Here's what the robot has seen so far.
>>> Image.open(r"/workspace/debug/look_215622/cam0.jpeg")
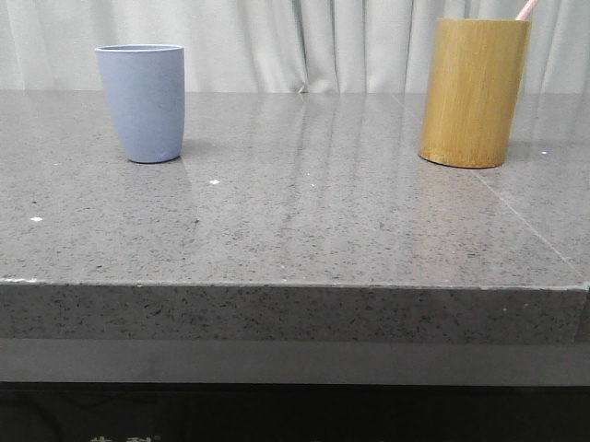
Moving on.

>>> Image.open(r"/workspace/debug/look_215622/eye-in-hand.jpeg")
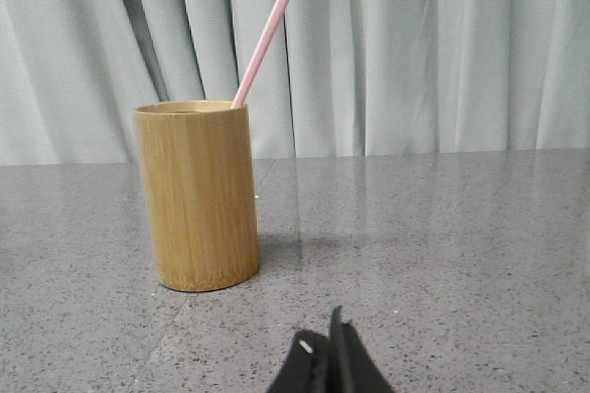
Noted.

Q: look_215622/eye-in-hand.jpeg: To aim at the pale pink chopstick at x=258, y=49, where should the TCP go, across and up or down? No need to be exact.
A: 5 cm left and 7 cm up, roughly.
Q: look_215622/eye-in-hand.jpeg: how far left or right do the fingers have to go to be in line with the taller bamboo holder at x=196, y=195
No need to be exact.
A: Something like 9 cm left.
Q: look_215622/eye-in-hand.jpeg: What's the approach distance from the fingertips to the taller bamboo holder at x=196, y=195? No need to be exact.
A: Around 23 cm forward.
